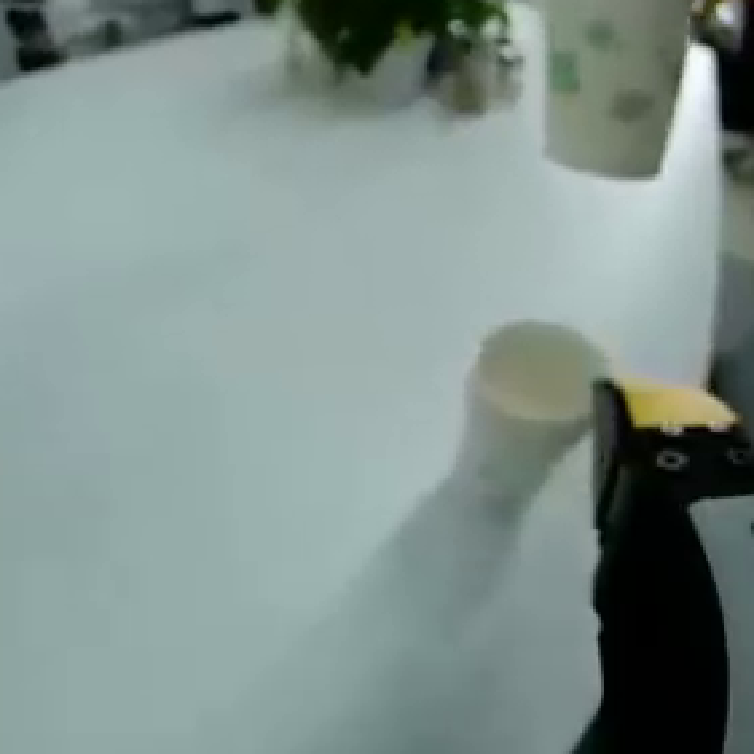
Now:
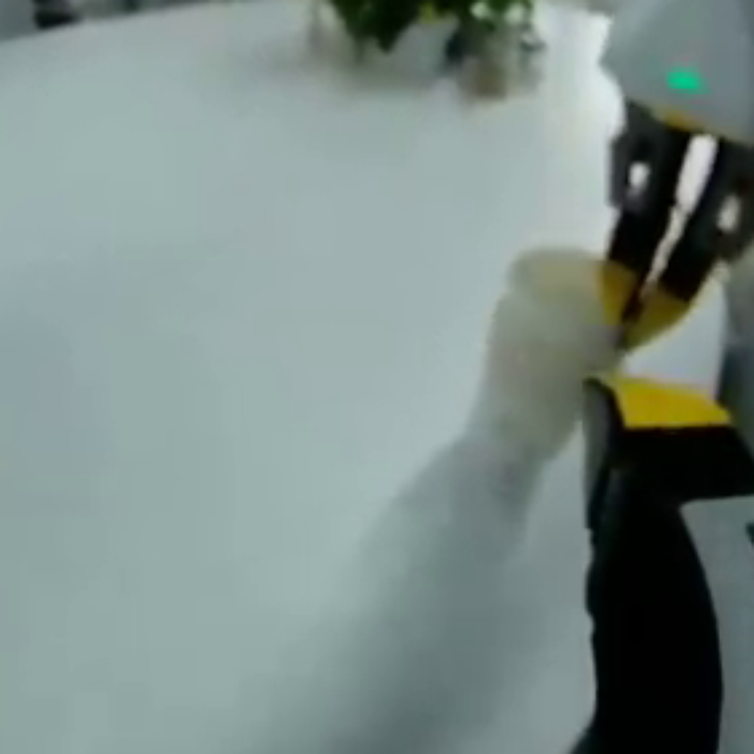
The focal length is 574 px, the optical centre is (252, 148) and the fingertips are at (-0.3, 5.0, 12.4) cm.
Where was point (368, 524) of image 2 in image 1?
[366, 544]
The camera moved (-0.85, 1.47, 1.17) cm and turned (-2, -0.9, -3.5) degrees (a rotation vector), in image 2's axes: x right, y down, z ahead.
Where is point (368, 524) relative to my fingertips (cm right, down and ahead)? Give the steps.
Match in image 1: (366, 544)
Lens distortion: too large to triangulate
Depth ≈ 24.6 cm
Right of the camera ≈ 6.0 cm
Down from the camera ≈ 19.5 cm
From the fingertips = (right, down, depth) - fingertips = (6.0, 19.5, 24.6) - (-0.3, 5.0, 12.4) = (6.3, 14.5, 12.2) cm
Between the fingers? no
